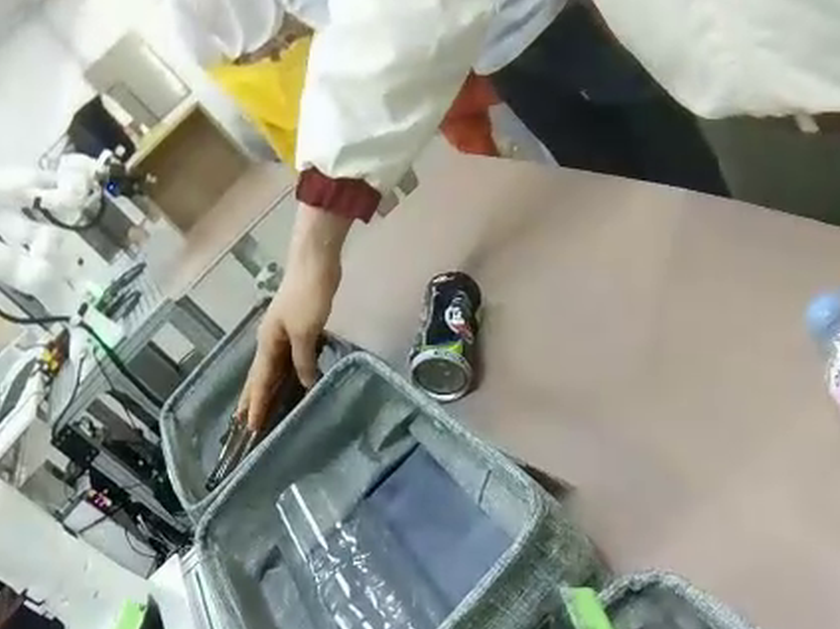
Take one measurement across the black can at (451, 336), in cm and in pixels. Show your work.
Actual size ~ 5.1 cm
Edge pixels: (419, 335), (474, 338)
Size in pixels = sqrt((474 - 419)**2 + (338 - 335)**2) = 55 px
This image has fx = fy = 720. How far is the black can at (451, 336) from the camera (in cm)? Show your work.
Depth = focal length * actual size / size in pixels = 720 * 5.1 / 55 = 66.8 cm
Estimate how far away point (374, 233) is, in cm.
104.4
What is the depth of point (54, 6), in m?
4.157
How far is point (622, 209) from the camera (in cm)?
65.9
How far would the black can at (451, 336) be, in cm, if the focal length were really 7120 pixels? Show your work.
Depth = focal length * actual size / size in pixels = 7120 * 5.1 / 55 = 660.2 cm
